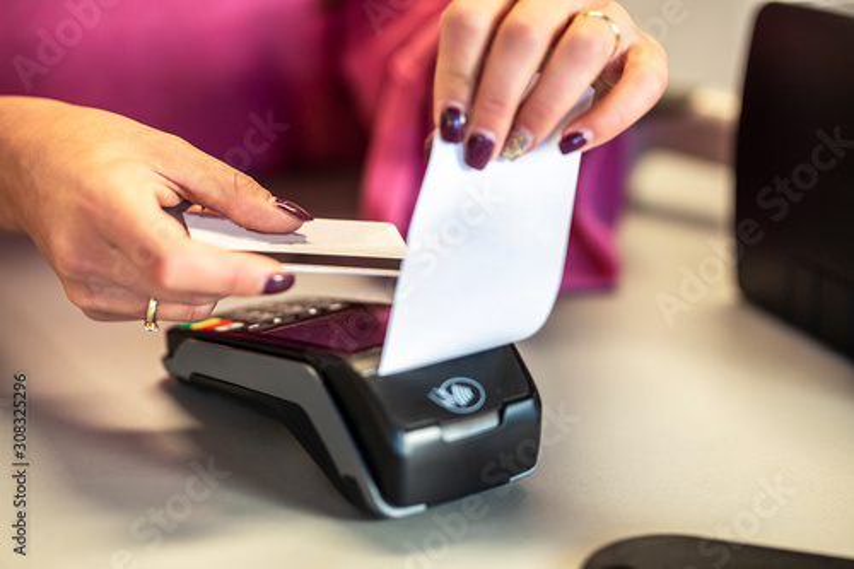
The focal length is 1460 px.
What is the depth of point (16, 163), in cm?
59.4
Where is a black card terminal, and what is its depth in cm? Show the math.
Position in the image: (366, 405)
Endpoints: (171, 330), (537, 460)
Size in pixels = sqrt((537 - 171)**2 + (460 - 330)**2) = 388 px
Physical size ~ 14.0 cm
Depth = focal length * physical size / size in pixels = 1460 * 14.0 / 388 = 52.7 cm
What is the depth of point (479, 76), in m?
0.518
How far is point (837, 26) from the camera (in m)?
0.639
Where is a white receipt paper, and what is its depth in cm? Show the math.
Position in the image: (480, 255)
Endpoints: (388, 375), (586, 98)
Size in pixels = sqrt((586 - 388)**2 + (375 - 98)**2) = 340 px
Physical size ~ 12.0 cm
Depth = focal length * physical size / size in pixels = 1460 * 12.0 / 340 = 51.5 cm
